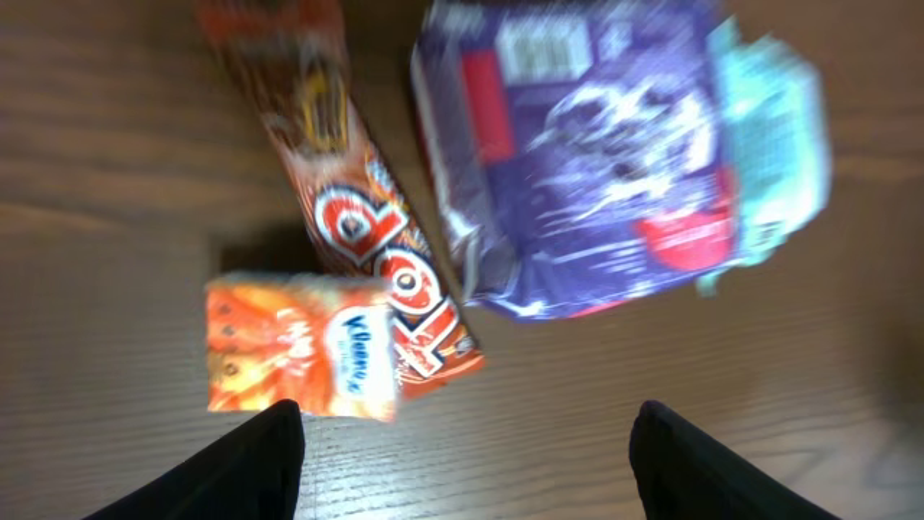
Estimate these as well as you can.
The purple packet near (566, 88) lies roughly 127 millimetres from the fingertips.
